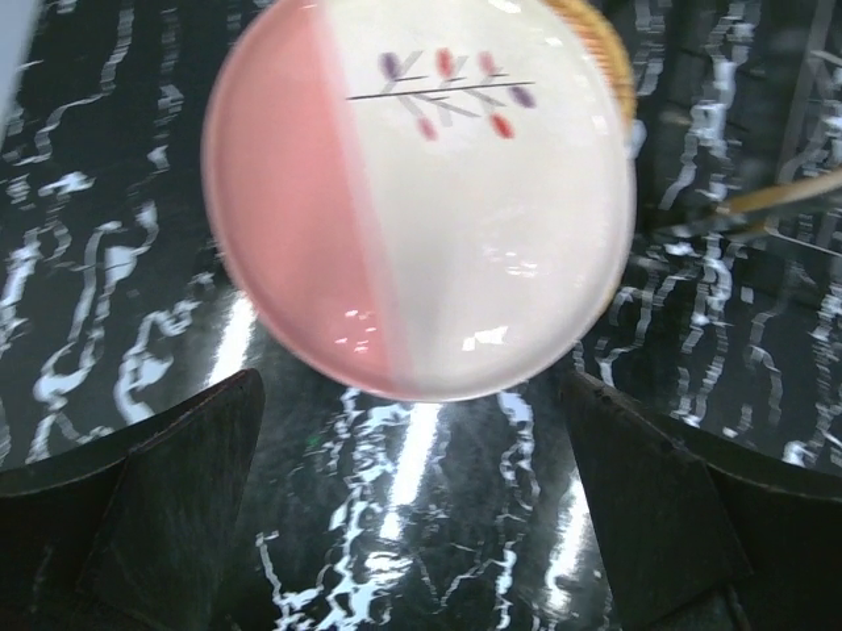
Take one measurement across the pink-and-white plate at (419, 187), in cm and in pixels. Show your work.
Real size ~ 21.0 cm
Opposite edges: (207, 200), (632, 200)
Apparent size = 632 - 207 = 425 px
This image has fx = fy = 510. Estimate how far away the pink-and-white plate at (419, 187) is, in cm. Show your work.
Distance from the camera = focal length * real size / apparent size = 510 * 21.0 / 425 = 25.2 cm
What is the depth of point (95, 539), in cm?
7.2
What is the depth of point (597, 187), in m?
0.270
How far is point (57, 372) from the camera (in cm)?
27.8
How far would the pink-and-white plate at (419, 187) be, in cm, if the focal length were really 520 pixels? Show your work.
Distance from the camera = focal length * real size / apparent size = 520 * 21.0 / 425 = 25.7 cm
